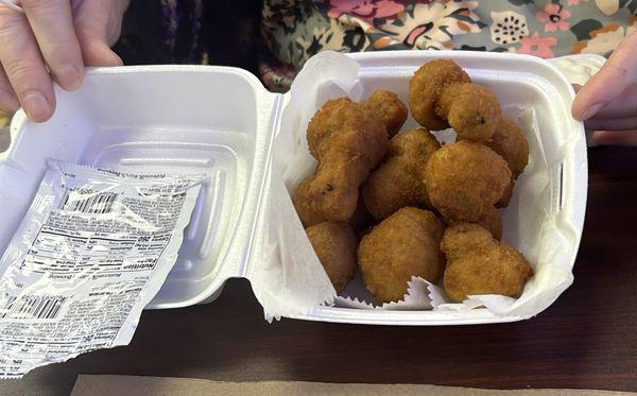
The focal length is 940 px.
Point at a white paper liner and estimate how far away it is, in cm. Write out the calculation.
Location: (517, 220)
Edges: (290, 105), (570, 269)
Apparent span = sqrt((570 - 290)^2 + (269 - 105)^2) = 324 px
Real span ≈ 14.8 cm
Depth = focal length * real span / apparent span = 940 * 14.8 / 324 = 42.9 cm
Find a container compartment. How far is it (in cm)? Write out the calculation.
Location: (532, 187)
Edges: (292, 89), (583, 202)
Apparent span = sqrt((583 - 292)^2 + (202 - 89)^2) = 312 px
Real span ≈ 14.6 cm
Depth = focal length * real span / apparent span = 940 * 14.6 / 312 = 44.0 cm
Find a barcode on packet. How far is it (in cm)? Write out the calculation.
Location: (89, 203)
Edges: (62, 203), (116, 200)
Apparent span = sqrt((116 - 62)^2 + (203 - 200)^2) = 54 px
Real span ≈ 2.7 cm
Depth = focal length * real span / apparent span = 940 * 2.7 / 54 = 47.0 cm
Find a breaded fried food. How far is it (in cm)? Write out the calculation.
Location: (340, 160)
Edges: (313, 224), (359, 104)
Apparent span = sqrt((359 - 313)^2 + (224 - 104)^2) = 129 px
Real span ≈ 5.7 cm
Depth = focal length * real span / apparent span = 940 * 5.7 / 129 = 41.5 cm
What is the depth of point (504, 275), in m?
0.386
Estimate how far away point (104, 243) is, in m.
0.455
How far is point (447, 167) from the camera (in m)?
0.401
